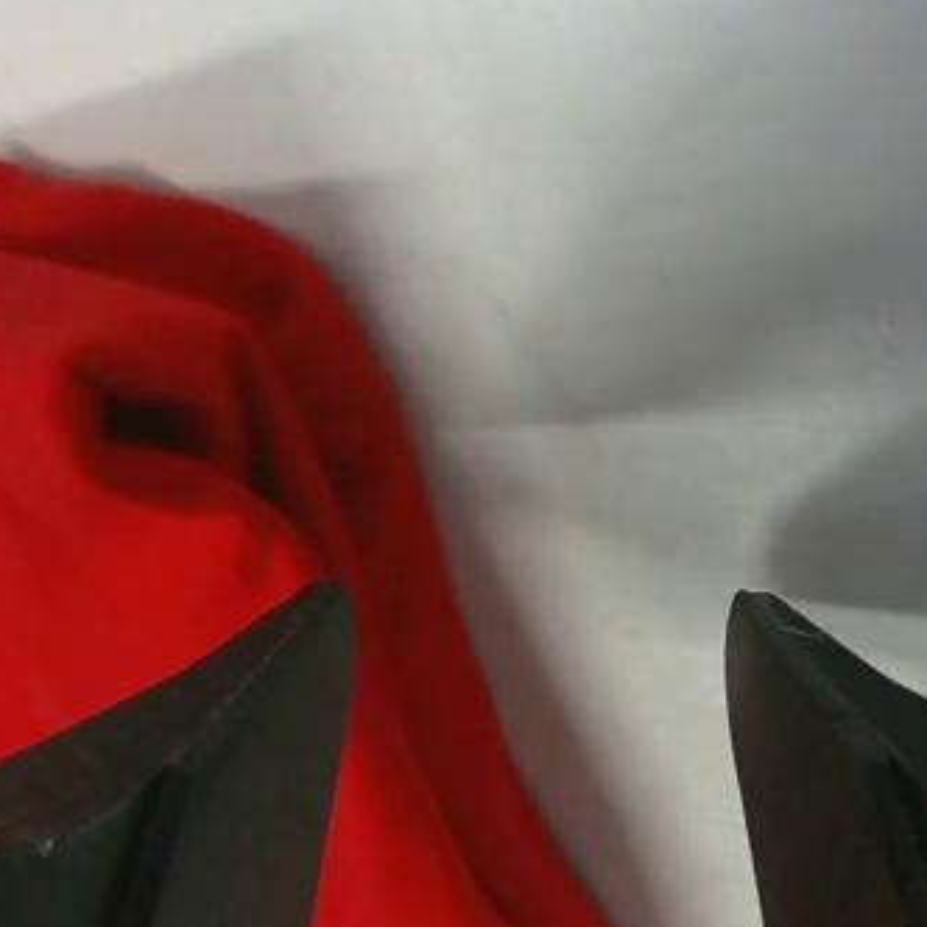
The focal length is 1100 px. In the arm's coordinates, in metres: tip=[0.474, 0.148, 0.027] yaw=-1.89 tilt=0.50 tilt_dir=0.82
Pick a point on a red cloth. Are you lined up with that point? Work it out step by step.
Red cloth: pixel (1, 464)
Going straight down, the gripper lands at: (593, 532)
Gap right in the picture ≈ -0.082 m
Gap up in the picture ≈ 0.007 m
Picture right, in the arm's axes = (cos(yaw), sin(yaw)) = (cos(-1.89), sin(-1.89)) = (-0.314, -0.949)
Picture up, in the arm's axes = (-sin(yaw), cos(yaw)) = (0.949, -0.314)
Move = gap right × picture right + gap up × picture up = -0.082 × (-0.314, -0.949) + 0.007 × (0.949, -0.314) = (0.032, 0.076) m
Goal = tip + move = (0.474, 0.148) + (0.032, 0.076) = (0.506, 0.224) m
Length of the move = √(0.032² + 0.076²) = 0.082 m
Lined up (within 0.02 m)? 0.082 ≥ 0.02, so no
